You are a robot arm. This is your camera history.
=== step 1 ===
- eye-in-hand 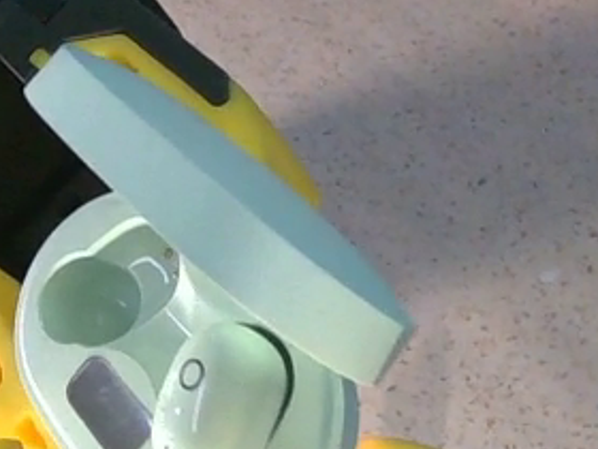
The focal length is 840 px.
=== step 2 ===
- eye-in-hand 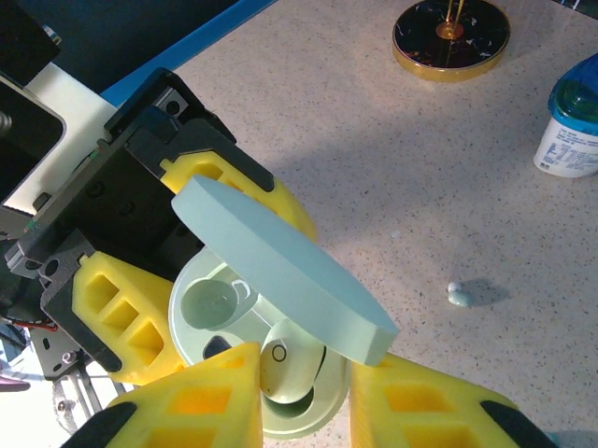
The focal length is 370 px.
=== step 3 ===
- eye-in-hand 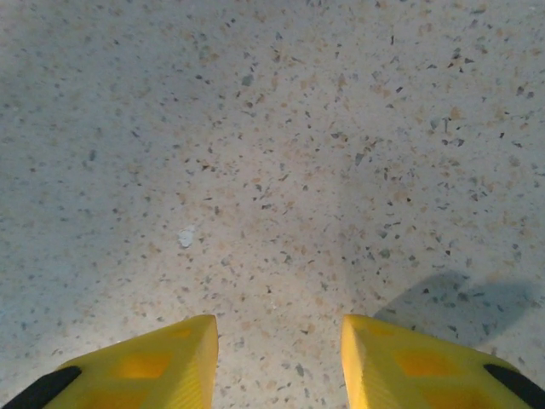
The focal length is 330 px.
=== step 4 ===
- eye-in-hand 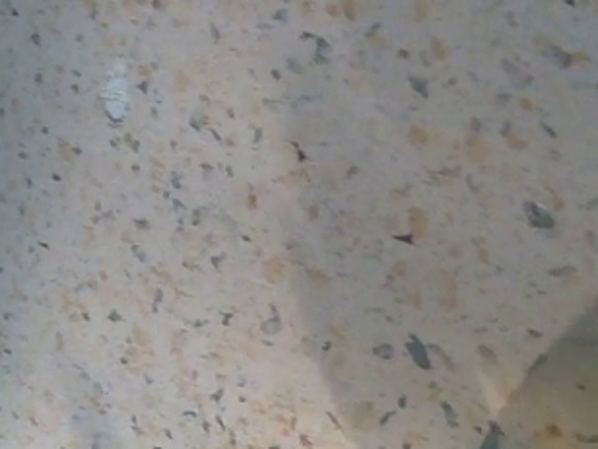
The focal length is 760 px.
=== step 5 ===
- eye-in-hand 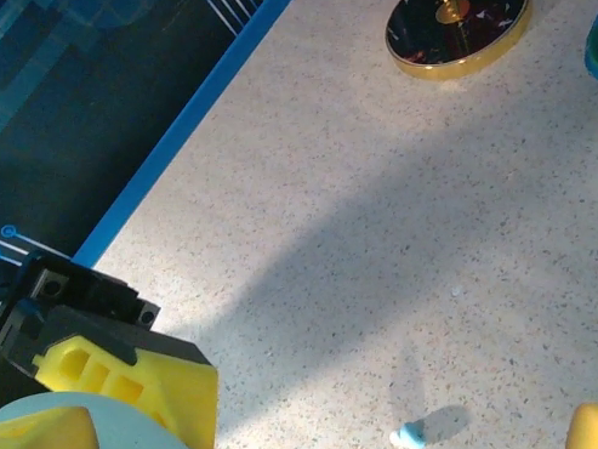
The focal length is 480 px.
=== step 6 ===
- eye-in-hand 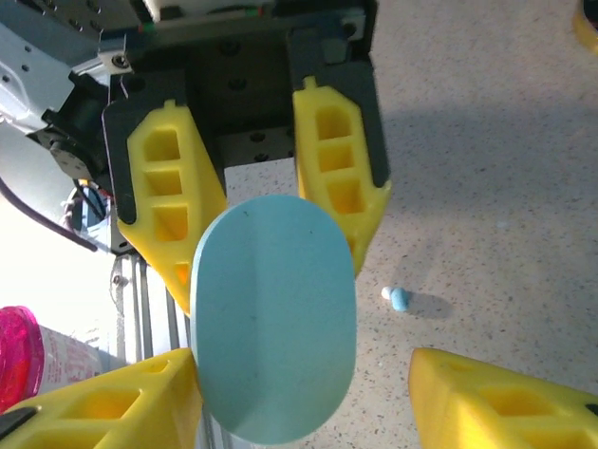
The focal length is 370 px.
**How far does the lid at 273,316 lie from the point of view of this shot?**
8.9 centimeters

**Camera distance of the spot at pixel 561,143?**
37.5 centimeters

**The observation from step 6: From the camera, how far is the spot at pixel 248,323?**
8.8 centimeters

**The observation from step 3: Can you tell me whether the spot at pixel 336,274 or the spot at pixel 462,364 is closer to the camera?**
the spot at pixel 462,364

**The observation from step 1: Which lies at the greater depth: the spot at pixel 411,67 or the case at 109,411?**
the spot at pixel 411,67

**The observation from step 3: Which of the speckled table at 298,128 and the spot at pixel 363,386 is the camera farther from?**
the speckled table at 298,128

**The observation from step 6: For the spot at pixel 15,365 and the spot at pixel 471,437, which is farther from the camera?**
the spot at pixel 15,365

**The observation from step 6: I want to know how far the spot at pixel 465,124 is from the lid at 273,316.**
39.8 centimeters

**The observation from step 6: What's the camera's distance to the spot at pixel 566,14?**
44.9 centimeters

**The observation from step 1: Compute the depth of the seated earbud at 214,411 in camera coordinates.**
10.7 centimeters

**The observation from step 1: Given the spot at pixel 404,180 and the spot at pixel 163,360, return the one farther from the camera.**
the spot at pixel 404,180

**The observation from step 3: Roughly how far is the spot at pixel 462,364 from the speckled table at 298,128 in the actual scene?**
9.3 centimeters

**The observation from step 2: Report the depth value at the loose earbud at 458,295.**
36.9 centimeters

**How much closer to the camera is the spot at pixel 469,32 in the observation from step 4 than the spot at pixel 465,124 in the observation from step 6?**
31.7 centimeters

